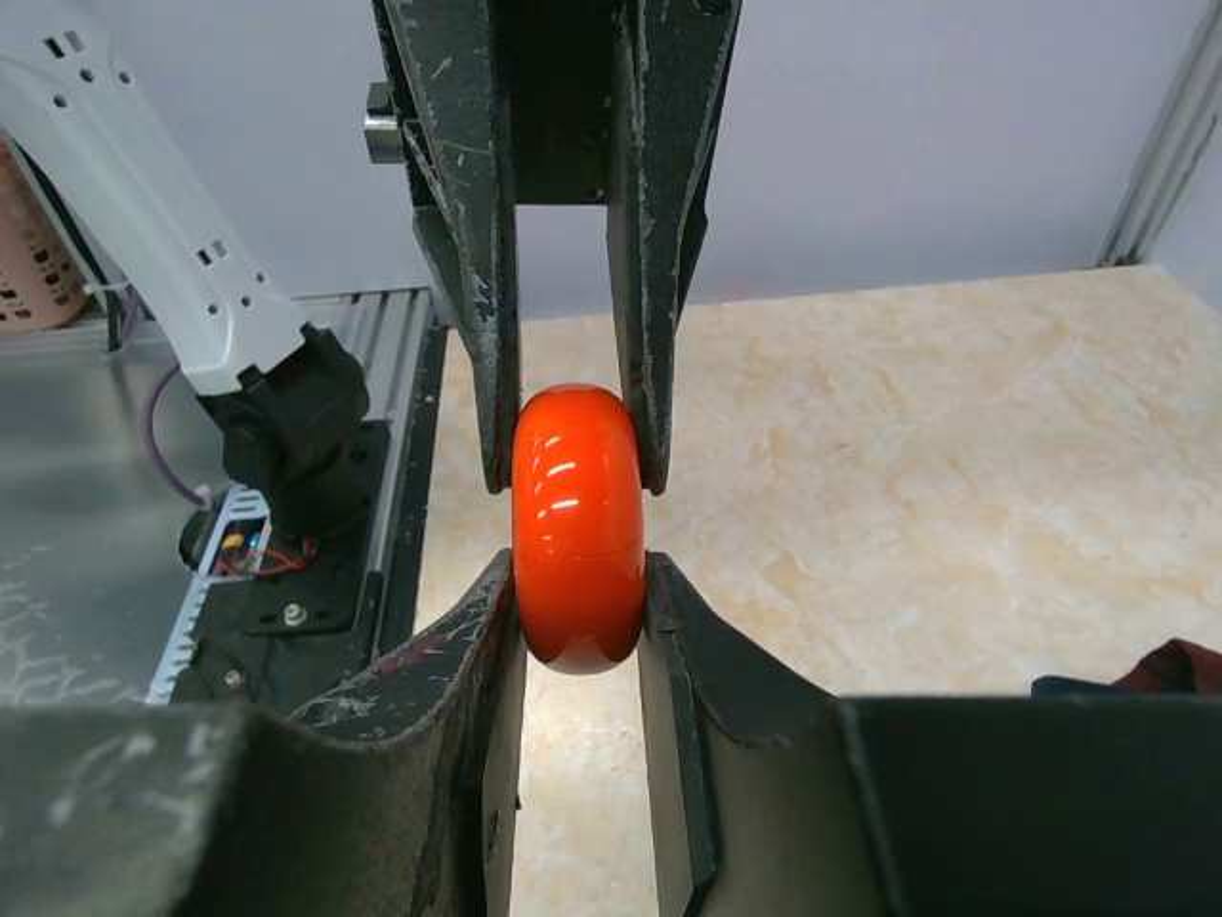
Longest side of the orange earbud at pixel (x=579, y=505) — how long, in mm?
Approximately 47 mm.
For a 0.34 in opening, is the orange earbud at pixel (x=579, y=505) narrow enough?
Nope.
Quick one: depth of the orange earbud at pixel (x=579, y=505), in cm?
Approximately 11.5 cm.
